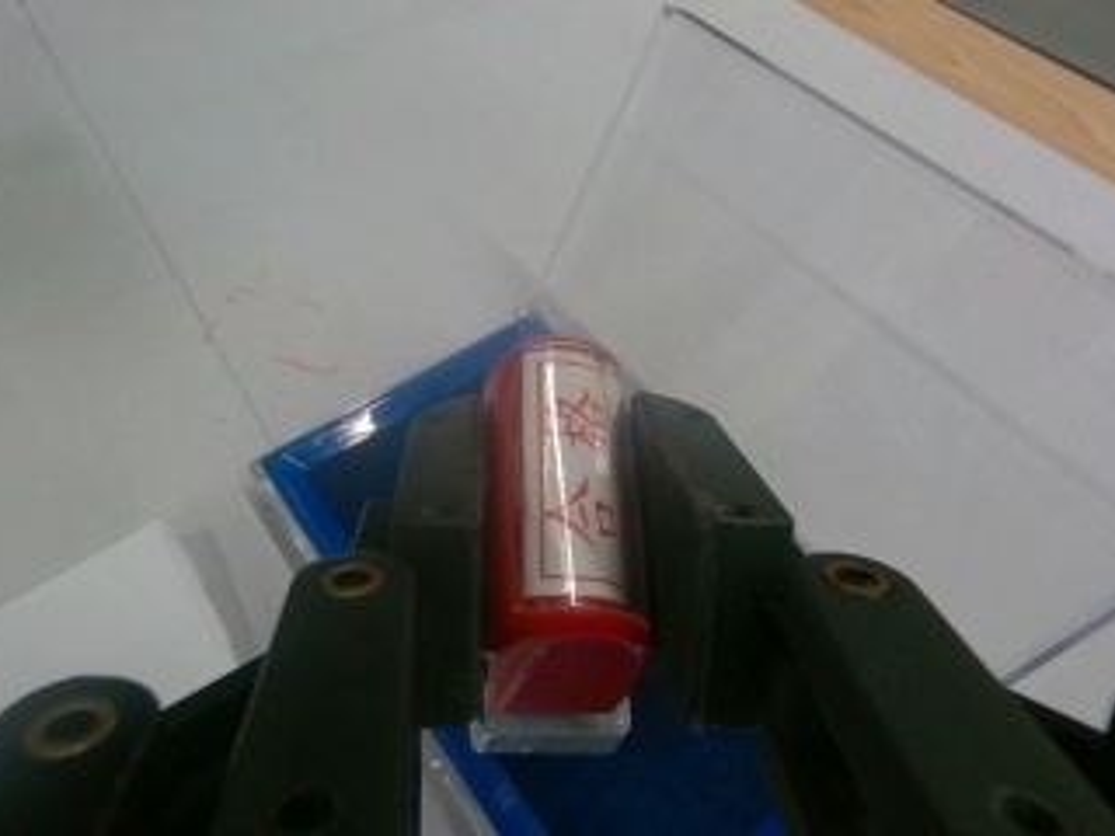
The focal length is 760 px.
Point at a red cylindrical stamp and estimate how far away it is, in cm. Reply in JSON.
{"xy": [566, 625], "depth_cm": 8.2}
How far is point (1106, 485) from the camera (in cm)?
19.7
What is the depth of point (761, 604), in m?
0.074
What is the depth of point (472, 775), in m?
0.142
